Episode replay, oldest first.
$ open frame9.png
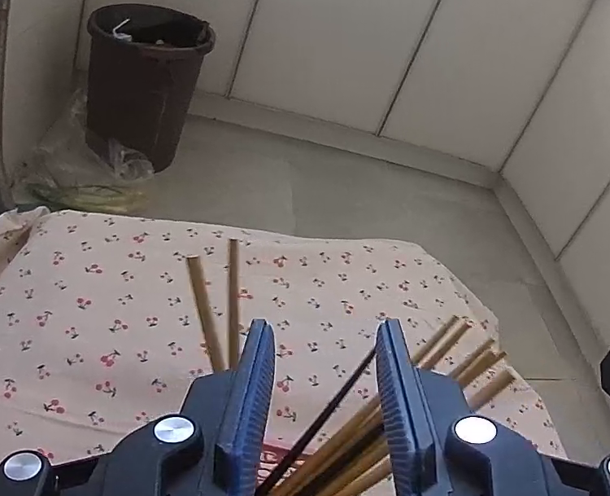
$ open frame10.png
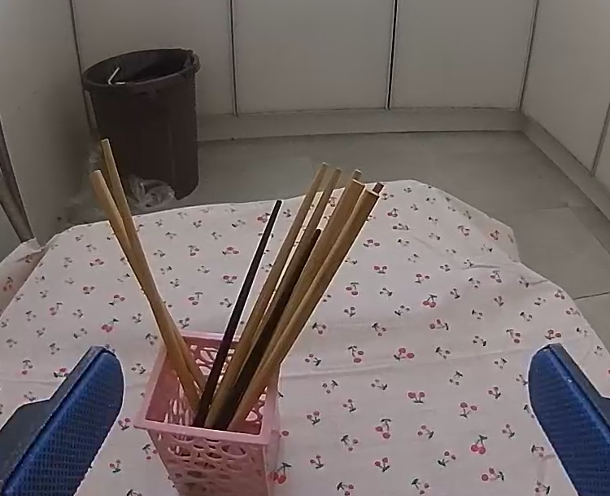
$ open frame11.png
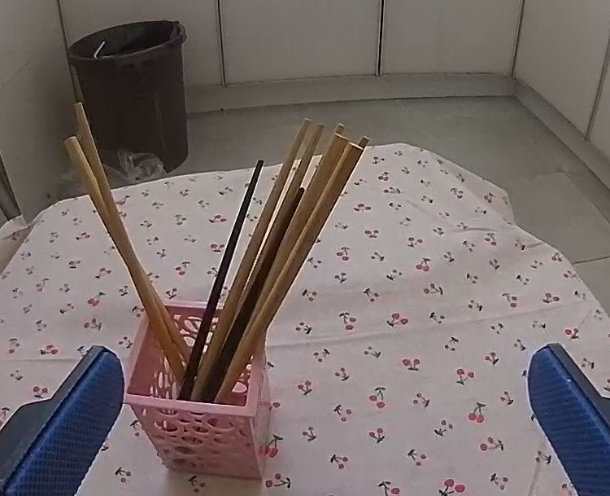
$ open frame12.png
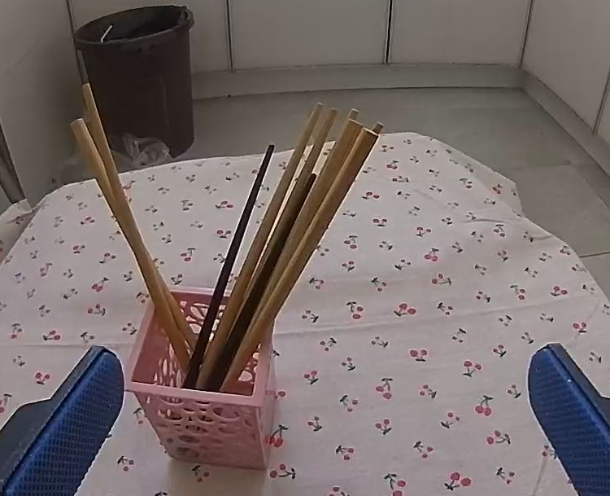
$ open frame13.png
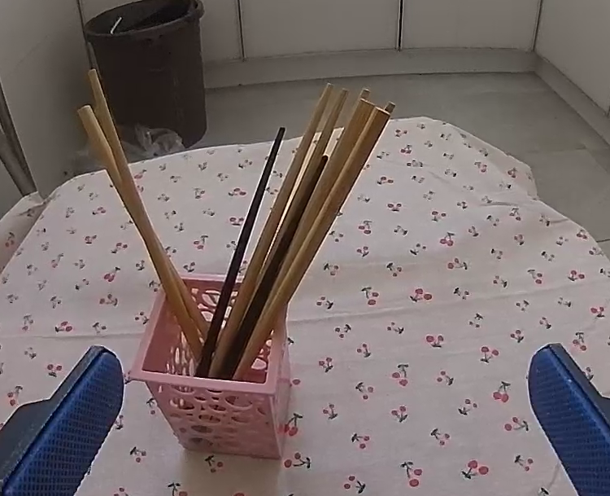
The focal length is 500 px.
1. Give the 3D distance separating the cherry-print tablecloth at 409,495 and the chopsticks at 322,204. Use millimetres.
192 mm
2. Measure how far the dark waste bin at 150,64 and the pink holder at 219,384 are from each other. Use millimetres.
824 mm
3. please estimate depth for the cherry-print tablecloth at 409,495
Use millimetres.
287 mm
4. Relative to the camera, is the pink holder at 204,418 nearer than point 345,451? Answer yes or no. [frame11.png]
Yes
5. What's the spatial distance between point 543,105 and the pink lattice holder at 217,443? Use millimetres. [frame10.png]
1263 mm
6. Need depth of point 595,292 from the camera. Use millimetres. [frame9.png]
983 mm
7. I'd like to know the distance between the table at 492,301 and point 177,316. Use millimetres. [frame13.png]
255 mm
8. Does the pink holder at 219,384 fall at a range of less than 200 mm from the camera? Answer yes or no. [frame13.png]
No
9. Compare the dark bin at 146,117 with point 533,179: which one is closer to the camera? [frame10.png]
The dark bin at 146,117
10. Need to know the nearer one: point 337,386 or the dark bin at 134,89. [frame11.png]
Point 337,386
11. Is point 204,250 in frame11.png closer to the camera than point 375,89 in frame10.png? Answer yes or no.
Yes
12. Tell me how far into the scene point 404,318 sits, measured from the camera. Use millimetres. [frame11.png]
418 mm
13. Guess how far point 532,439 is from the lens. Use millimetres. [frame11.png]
324 mm
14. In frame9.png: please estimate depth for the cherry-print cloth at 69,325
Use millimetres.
408 mm
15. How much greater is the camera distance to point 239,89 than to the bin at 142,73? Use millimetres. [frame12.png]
350 mm
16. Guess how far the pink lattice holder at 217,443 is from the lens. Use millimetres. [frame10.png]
264 mm
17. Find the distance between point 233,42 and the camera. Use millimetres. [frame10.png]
1142 mm
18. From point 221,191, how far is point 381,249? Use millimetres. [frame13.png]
180 mm
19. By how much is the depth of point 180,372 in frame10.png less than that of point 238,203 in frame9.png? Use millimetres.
747 mm
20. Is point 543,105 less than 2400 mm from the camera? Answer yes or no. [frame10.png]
Yes
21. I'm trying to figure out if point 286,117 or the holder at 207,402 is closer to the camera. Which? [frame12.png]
The holder at 207,402
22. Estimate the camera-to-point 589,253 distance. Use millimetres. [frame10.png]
946 mm
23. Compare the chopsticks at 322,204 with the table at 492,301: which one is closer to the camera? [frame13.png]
The chopsticks
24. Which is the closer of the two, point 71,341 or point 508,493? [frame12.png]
Point 508,493
